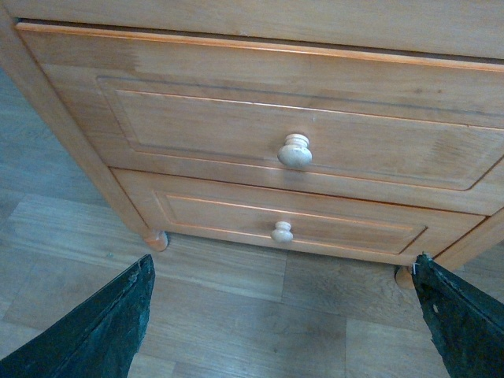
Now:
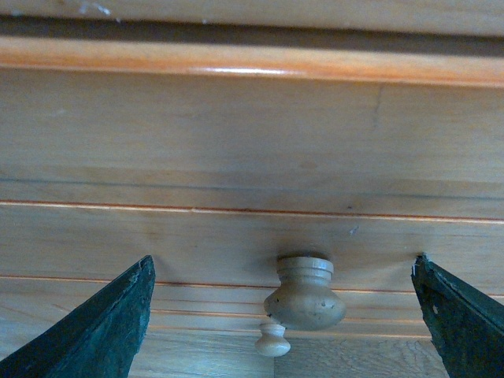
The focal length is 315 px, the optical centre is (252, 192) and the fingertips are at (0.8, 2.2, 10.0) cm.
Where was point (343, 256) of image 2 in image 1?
[316, 137]
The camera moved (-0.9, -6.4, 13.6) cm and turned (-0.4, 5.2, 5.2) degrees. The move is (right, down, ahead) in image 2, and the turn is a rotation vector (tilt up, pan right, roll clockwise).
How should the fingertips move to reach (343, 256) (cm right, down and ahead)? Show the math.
In image 1: (316, 137)
Lens distortion: small
Without the rotation = (316, 137) rotated by (0.4, -5.2, -5.2) degrees = (282, 131)
Parallax in y = 131 - 256 = -125 px
Pixels from centre = 131 - 192 = -61 px
Depth = (focal length · move down - pixels from centre · move ahead) / parallax = (315 · (-6.4) - (-61) · 13.6) / (-125) = (-2016 - (-829.6)) / (-125) = -1186.4 / (-125) = 9.5 cm
Right of the camera = (x - centre x) · depth / focal length = (343 - 252) · 9.5 / 315 = 2.7 cm
Down from the camera = (y - centre y) · depth / focal length = (256 - 192) · 9.5 / 315 = 1.9 cm
From the fingertips = (right, down, depth) - fingertips = (2.7, 1.9, 9.5) - (0.8, 2.2, 10.0) = (1.9, -0.3, -0.5) cm
Between the fingers? yes
